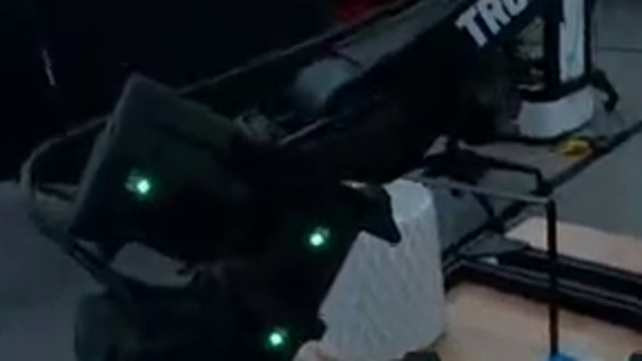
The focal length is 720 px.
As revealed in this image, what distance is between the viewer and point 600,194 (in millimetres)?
2728

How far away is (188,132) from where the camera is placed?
335mm

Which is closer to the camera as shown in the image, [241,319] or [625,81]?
[241,319]

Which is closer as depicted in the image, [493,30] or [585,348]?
[493,30]

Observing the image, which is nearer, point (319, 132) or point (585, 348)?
point (319, 132)

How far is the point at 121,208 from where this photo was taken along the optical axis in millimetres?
327

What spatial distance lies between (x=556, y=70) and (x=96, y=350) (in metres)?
3.172

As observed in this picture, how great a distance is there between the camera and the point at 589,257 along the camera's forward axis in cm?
77.7

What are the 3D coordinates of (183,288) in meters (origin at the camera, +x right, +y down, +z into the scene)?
(-0.063, 0.052, 0.358)

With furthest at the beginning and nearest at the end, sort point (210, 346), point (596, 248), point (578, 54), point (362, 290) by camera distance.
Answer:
point (578, 54) > point (596, 248) > point (362, 290) > point (210, 346)

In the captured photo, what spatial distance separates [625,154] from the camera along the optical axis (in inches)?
121.95

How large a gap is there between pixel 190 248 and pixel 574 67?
10.672 feet

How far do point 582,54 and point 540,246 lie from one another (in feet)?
8.976

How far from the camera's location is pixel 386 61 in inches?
14.07

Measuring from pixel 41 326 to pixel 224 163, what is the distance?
2479 mm

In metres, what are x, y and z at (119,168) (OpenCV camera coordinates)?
(-0.082, -0.004, 0.325)

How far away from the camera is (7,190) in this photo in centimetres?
407.4

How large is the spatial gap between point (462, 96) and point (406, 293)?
23.1 centimetres

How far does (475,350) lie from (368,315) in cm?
9.9

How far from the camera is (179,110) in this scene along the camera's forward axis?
0.336 m

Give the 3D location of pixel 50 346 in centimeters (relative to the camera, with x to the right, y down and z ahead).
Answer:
(-84.7, 53.7, 245.8)

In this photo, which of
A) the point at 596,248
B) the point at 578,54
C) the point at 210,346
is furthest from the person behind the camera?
the point at 578,54

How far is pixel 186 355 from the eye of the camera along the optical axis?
1.144ft
